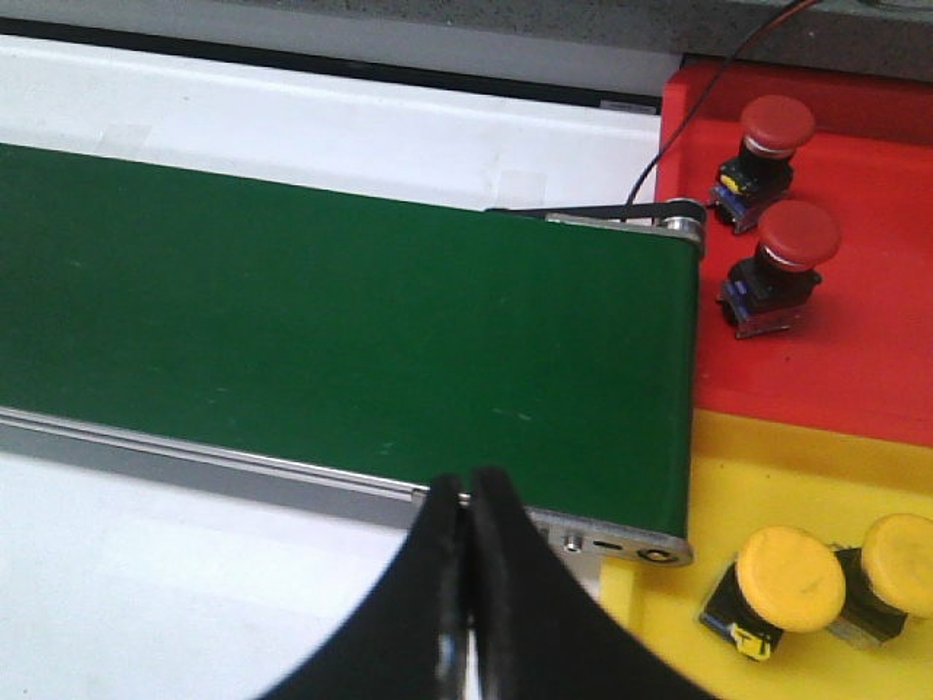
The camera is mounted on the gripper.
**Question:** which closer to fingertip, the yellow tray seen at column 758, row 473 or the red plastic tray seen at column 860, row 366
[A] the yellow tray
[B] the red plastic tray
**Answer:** A

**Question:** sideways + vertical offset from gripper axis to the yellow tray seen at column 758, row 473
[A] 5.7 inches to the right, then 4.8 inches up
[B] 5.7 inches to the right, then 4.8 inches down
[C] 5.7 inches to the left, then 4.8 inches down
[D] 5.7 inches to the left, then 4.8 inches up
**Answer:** B

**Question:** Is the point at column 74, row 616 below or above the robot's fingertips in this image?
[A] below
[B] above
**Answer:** A

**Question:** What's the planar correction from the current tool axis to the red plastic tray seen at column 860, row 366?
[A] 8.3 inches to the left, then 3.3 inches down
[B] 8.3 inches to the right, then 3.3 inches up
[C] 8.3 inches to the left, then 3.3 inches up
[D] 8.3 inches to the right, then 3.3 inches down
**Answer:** D

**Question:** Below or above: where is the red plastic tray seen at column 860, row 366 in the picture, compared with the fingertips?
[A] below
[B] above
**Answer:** B

